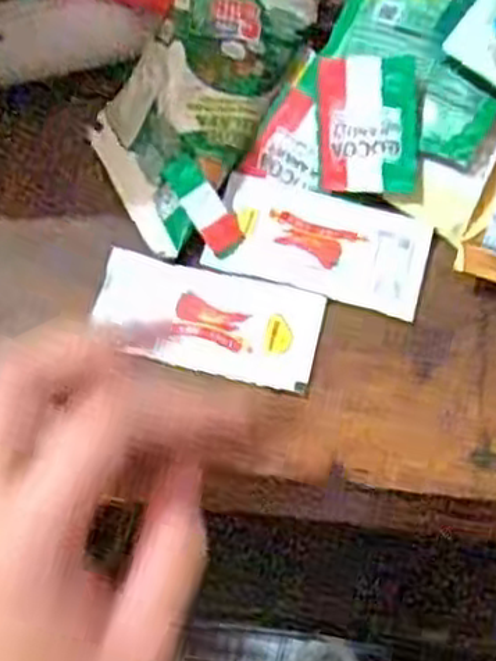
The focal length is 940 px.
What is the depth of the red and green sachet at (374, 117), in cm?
33.9
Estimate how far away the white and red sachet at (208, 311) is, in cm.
32.7
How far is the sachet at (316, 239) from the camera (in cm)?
34.2
